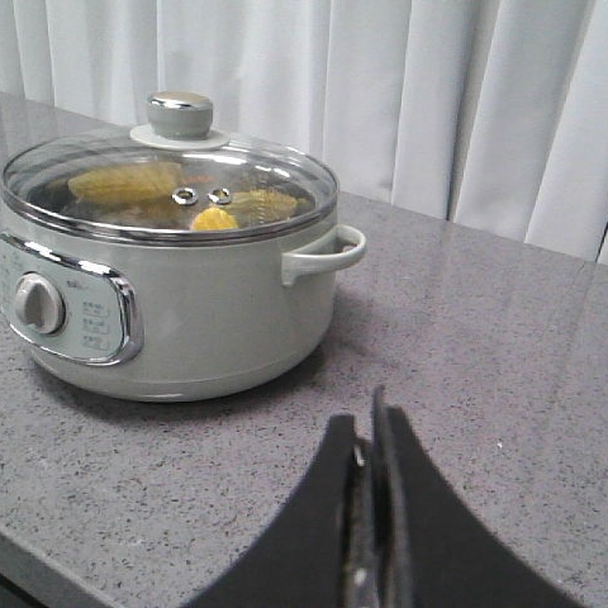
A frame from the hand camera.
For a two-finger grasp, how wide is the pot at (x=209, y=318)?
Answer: About 251 mm
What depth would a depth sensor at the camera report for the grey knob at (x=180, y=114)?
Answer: About 442 mm
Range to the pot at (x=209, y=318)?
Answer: About 399 mm
